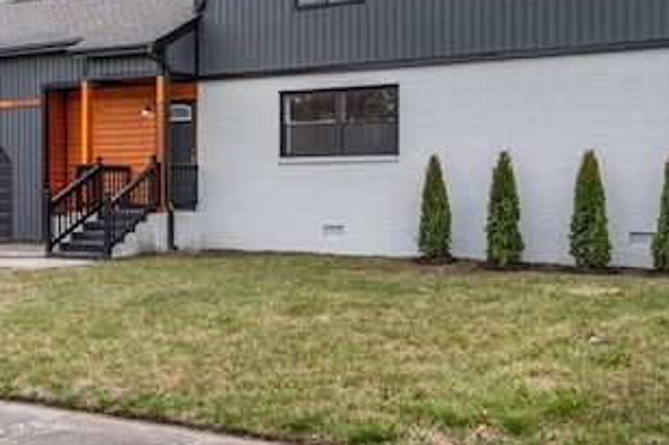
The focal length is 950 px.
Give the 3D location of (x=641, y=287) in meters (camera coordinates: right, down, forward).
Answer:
(3.09, 0.65, 9.73)

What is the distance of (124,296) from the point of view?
9.65 metres

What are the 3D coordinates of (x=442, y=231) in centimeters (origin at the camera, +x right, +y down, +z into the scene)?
(143, 11, 1279)

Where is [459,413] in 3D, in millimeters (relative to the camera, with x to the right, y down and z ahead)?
(720, 1106, 5579)

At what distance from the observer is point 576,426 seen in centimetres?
533

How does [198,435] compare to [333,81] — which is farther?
[333,81]

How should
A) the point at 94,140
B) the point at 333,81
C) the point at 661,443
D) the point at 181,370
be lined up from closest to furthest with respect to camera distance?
the point at 661,443 < the point at 181,370 < the point at 333,81 < the point at 94,140

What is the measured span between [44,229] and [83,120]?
6.35 ft

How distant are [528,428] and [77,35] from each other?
44.3ft

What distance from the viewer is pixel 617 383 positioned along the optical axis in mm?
5981

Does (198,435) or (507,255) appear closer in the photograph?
(198,435)

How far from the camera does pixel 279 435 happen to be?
5590 millimetres

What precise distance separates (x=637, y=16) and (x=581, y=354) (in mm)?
6547

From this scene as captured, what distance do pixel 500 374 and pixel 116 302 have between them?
4413 millimetres

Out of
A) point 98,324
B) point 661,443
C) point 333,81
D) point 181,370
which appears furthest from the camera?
point 333,81

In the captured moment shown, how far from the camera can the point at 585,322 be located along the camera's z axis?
7.73 m

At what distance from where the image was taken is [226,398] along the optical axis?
6143mm

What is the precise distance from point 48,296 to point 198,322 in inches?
95.1

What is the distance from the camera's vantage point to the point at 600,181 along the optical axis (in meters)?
11.9

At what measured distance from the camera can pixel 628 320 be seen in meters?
7.72

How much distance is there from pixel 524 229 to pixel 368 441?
7691mm

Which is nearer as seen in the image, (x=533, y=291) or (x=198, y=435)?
(x=198, y=435)

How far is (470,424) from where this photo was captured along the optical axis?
5.48 meters
